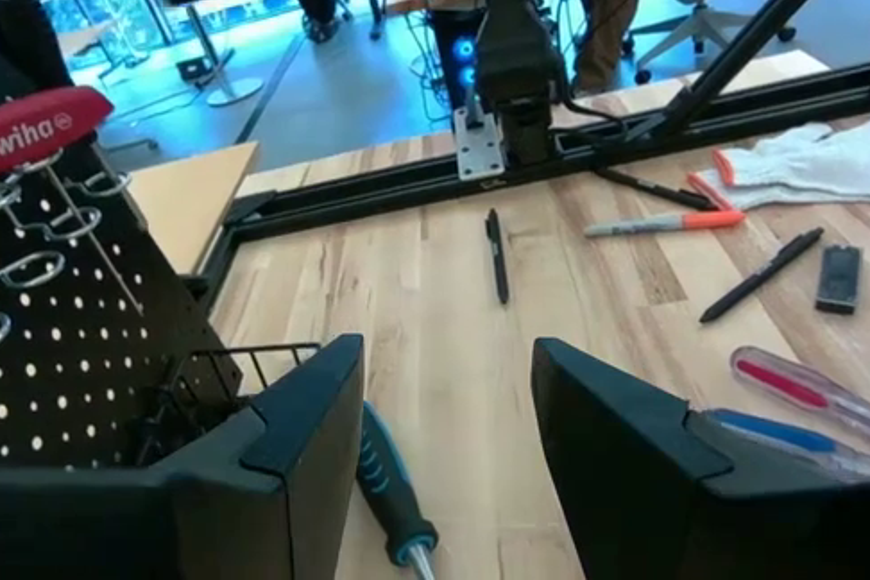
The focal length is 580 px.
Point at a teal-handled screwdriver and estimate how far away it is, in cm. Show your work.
Pixel: (382, 475)
Opposite edges: (370, 504), (410, 485)
Size in the image = sqrt((410 - 370)^2 + (504 - 485)^2) = 44 px
Actual size ≈ 2.8 cm
Depth = focal length * actual size / size in the image = 580 * 2.8 / 44 = 36.9 cm
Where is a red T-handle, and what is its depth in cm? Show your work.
Pixel: (8, 138)
Opposite edges: (8, 102), (29, 161)
Size in the image = sqrt((29 - 8)^2 + (161 - 102)^2) = 63 px
Actual size ≈ 2.6 cm
Depth = focal length * actual size / size in the image = 580 * 2.6 / 63 = 23.9 cm
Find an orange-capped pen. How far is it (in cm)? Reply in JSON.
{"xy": [724, 219], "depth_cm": 50.6}
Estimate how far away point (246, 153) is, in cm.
97.8
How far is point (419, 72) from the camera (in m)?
3.36
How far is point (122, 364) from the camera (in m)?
0.35
